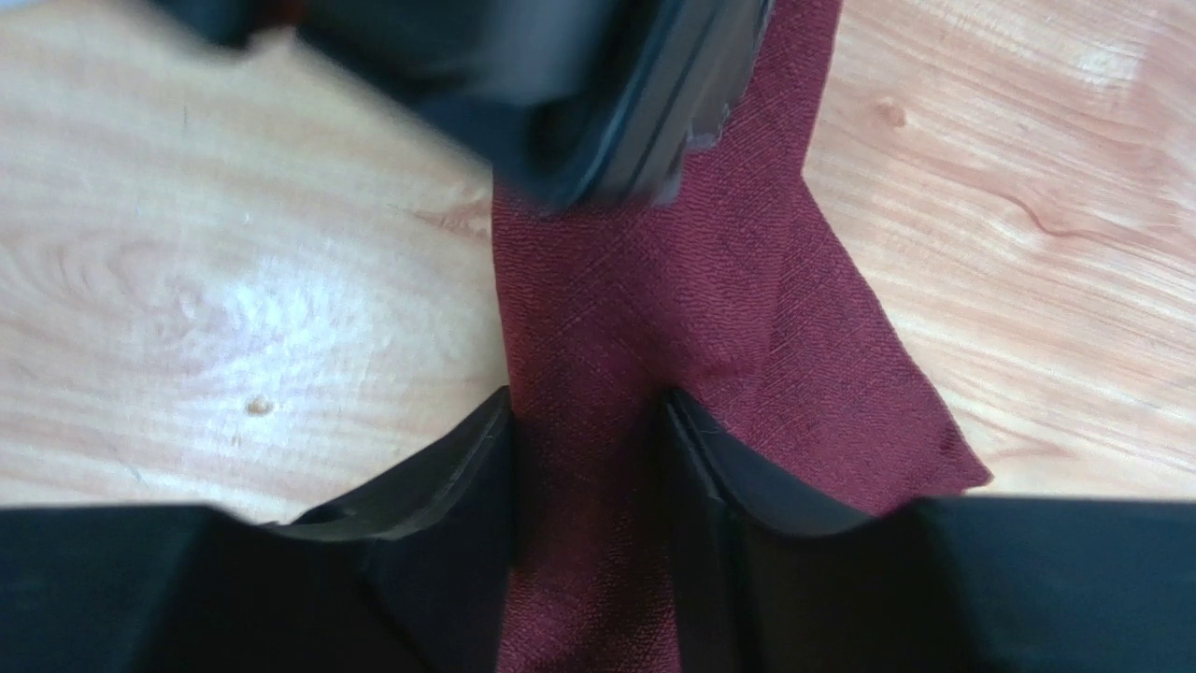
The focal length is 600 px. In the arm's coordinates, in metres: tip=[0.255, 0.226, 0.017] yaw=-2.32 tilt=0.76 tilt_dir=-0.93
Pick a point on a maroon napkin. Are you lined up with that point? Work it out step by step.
Maroon napkin: pixel (704, 295)
Where the gripper would land if it went straight down: (587, 403)
Error right in the image: about 0.028 m
Error up in the image: about 0.026 m
Image right, in the arm's axes = (cos(yaw), sin(yaw)) = (cos(-2.32), sin(-2.32)) = (-0.681, -0.732)
Image up, in the arm's axes = (-sin(yaw), cos(yaw)) = (0.732, -0.681)
Move = error right * image right + error up * image up = 0.028 * (-0.681, -0.732) + 0.026 * (0.732, -0.681) = (0.000, -0.038) m
Goal = tip + move = (0.255, 0.226) + (0.000, -0.038) = (0.255, 0.188) m
Distance to move = sqrt(0.000^2 + (-0.038)^2) = 0.038 m
Lined up (within 0.02 m)? 0.038 >= 0.02, so no
